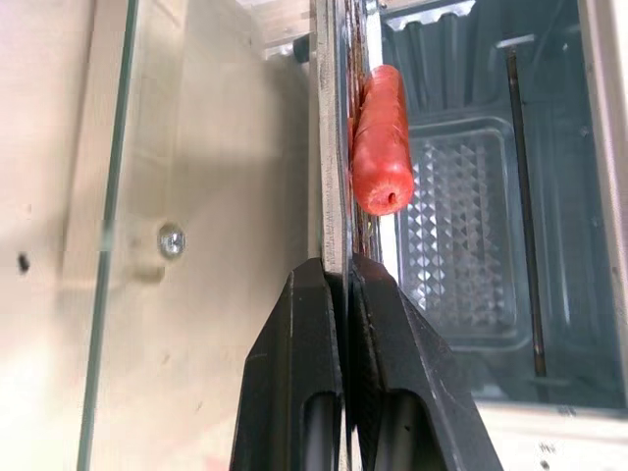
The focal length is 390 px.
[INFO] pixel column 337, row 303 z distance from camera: 8 cm.
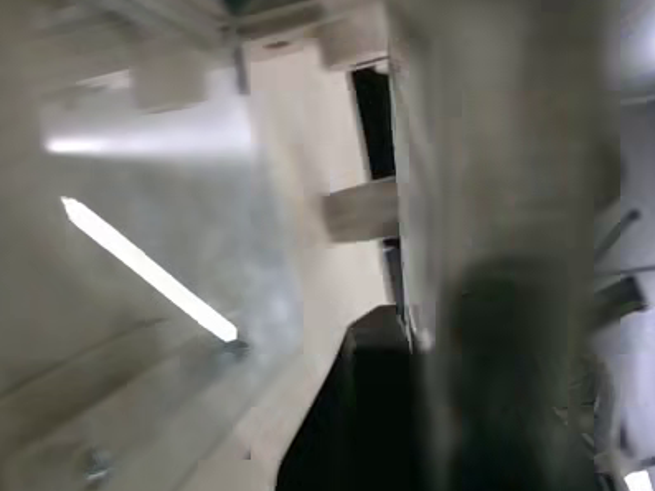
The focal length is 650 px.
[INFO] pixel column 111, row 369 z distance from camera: 18 cm.
